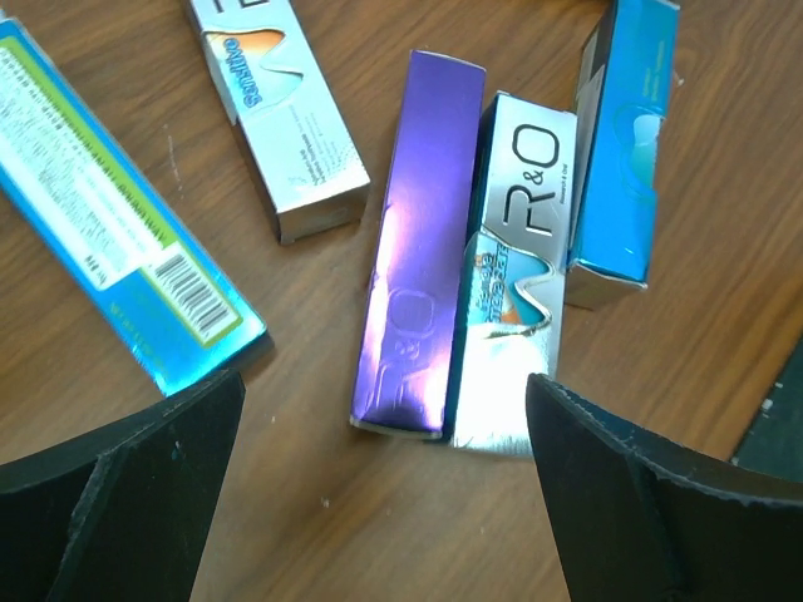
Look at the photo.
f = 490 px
> If you cut the picture in two and binned the half without the blue carton @ 185,322, which half, left or right, did you bin?
1: left
2: right
2
> Would swinging the camera right bring the teal carton @ 625,69 closer to the middle of the image?
1: no
2: yes
2
> Which way, right or left, should you tell someone standing in front of the camera and facing it to turn so the teal carton @ 625,69 is straight ahead?
1: left
2: right
1
